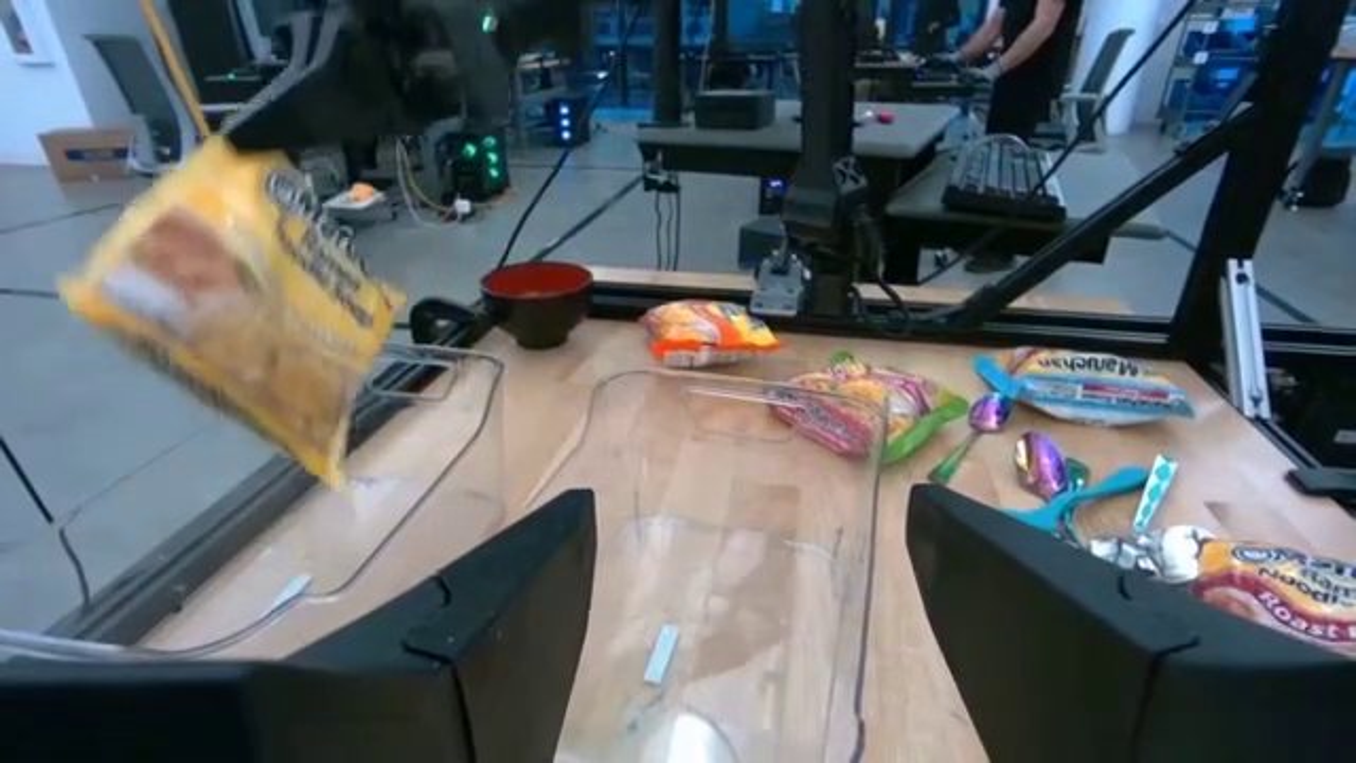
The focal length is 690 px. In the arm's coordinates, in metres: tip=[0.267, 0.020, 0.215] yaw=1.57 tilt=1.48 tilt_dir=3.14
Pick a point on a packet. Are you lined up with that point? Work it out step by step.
Packet: at (234, 297)
Going straight down, the gripper lands: below the picture
Gap right in the picture ≈ -0.209 m
Gap up in the picture ≈ 0.195 m
Picture right, in the arm's axes = (cos(yaw), sin(yaw)) = (cos(1.57), sin(1.57)) = (0.001, 1.000)
Picture up, in the arm's axes = (-sin(yaw), cos(yaw)) = (-1.000, 0.001)
Move = gap right × picture right + gap up × picture up = -0.209 × (0.001, 1.000) + 0.195 × (-1.000, 0.001) = (-0.195, -0.209) m
Target = tip + move = (0.267, 0.020) + (-0.195, -0.209) = (0.072, -0.189) m
Distance to move = √((-0.195)² + (-0.209)²) = 0.286 m
Lined up (within 0.02 m)? 0.286 ≥ 0.02, so no
